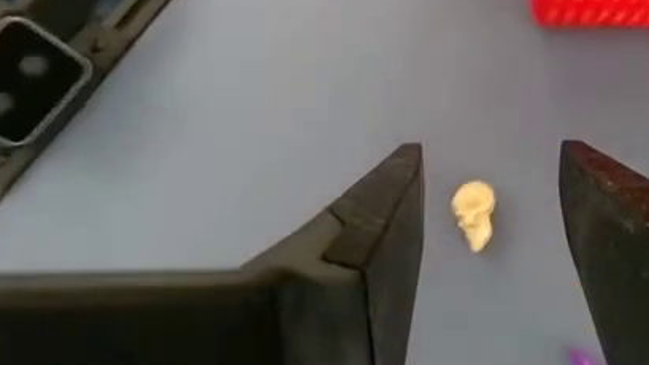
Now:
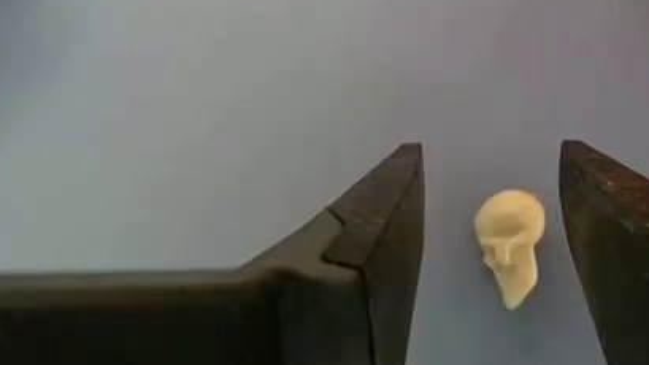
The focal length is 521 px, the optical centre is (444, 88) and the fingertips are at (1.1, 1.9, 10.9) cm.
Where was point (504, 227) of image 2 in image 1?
[470, 204]
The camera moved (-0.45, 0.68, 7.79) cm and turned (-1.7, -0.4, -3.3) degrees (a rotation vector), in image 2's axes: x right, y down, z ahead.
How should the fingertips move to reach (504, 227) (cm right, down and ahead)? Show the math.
Match in image 1: (470, 204)
Lens distortion: small
Without the rotation = (470, 204) rotated by (1.7, 0.4, 3.3) degrees = (467, 189)
Shift in y = 189 - 227 = -38 px
Pixels from centre = 189 - 88 = 101 px
Depth = (focal length * move down - pixels from centre * move ahead) / shift = (521 * 0.68 - 101 * 7.79) / (-38) = (354.28 - 786.79) / (-38) = -432.51 / (-38) = 11.4 cm
Right of the camera = (x - centre x) * depth / focal length = (504 - 444) * 11.4 / 521 = 1.3 cm
Down from the camera = (y - centre y) * depth / focal length = (227 - 88) * 11.4 / 521 = 3.0 cm
Offset = (right, down, depth) - fingertips = (1.3, 3.0, 11.4) - (1.1, 1.9, 10.9) = (0.2, 1.1, 0.5) cm
Between the fingers? maybe
